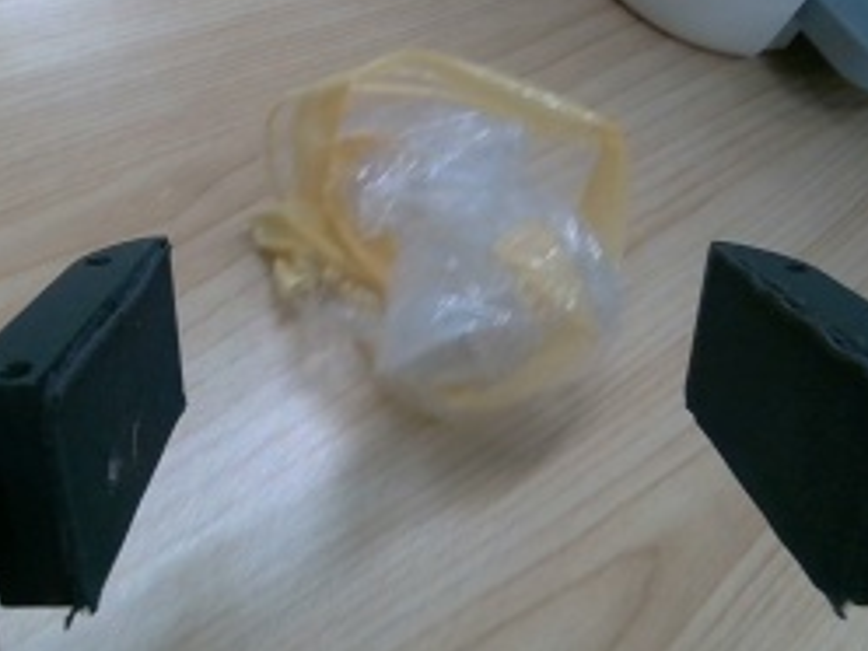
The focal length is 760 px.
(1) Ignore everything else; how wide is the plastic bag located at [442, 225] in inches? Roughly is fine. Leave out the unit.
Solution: 3
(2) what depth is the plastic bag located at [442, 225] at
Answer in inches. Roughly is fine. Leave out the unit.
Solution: 6
